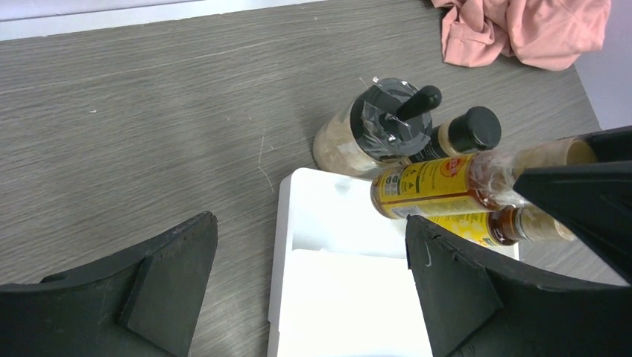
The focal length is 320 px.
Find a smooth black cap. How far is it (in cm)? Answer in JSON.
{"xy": [475, 132], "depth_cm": 27.6}
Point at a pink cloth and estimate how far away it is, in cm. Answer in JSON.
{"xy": [542, 31], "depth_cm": 40.9}
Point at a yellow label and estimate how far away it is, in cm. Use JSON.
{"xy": [468, 226], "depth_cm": 28.3}
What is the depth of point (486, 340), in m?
0.078
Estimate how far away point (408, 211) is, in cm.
24.3
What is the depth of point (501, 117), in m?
0.445
